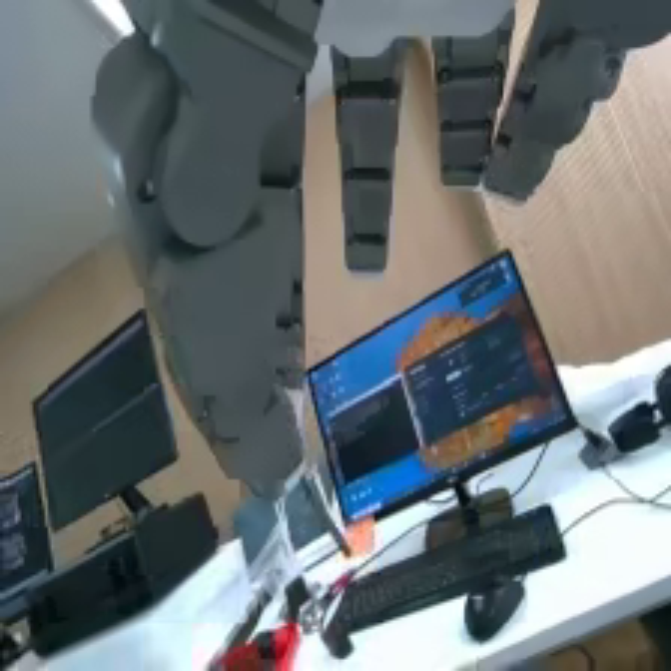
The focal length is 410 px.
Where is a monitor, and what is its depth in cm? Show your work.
Position in the image: (456, 384)
Endpoints: (325, 441), (542, 339)
Apparent size = sqrt((542 - 325)^2 + (441 - 339)^2) = 240 px
Actual size: about 53.2 cm
Depth = focal length * actual size / apparent size = 410 * 53.2 / 240 = 90.9 cm
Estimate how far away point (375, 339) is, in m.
1.016
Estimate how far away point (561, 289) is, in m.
2.277
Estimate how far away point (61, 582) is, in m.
1.017
